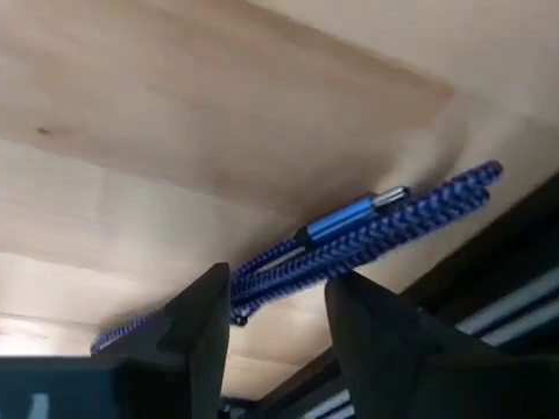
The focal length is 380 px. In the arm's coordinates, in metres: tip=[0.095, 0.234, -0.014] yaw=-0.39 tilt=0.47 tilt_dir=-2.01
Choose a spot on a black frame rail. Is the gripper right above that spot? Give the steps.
Black frame rail: pixel (529, 290)
Spot straight below the gripper: (282, 275)
Error right in the image ~ 0.060 m
Error up in the image ~ 0.012 m, after correcting for the viewing angle (in raw pixels, the point is below the landing spot)
Image right, in the arm's axes = (cos(yaw), sin(yaw)) = (cos(-0.39), sin(-0.39)) = (0.925, -0.380)
Image up, in the arm's axes = (-sin(yaw), cos(yaw)) = (0.380, 0.925)
Move = error right * image right + error up * image up = 0.060 * (0.925, -0.380) + 0.012 * (0.380, 0.925) = (0.060, -0.012) m
Target = tip + move = (0.095, 0.234) + (0.060, -0.012) = (0.155, 0.222) m
Distance to move = sqrt(0.060**2 + (-0.012)**2) = 0.061 m
Lined up (within 0.02 m)? 0.061 >= 0.02, so no
